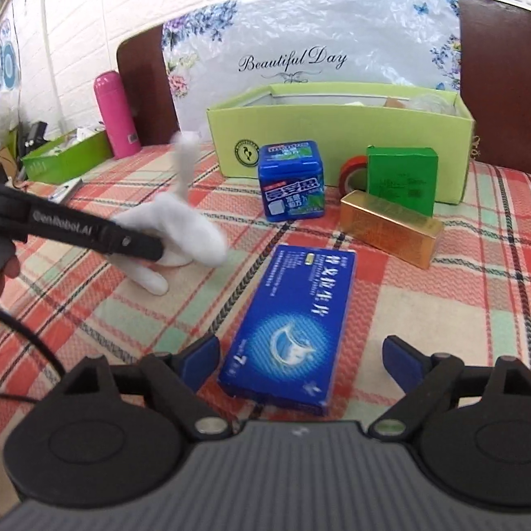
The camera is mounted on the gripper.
> Estimate the camera's range to the brown headboard.
26.0 centimetres.
> How wide should I open the fingers to get around the blue cube box at 291,182?
5.3 centimetres.
> Tell me how far into the scene the green tray sits, measured from the camera.
44.5 centimetres.
> Identify the one closer to the camera: the flat blue box at 295,323 or the light green open box at 340,123.
The flat blue box.
> i need the depth for the gold box at 393,229
21.4 centimetres.
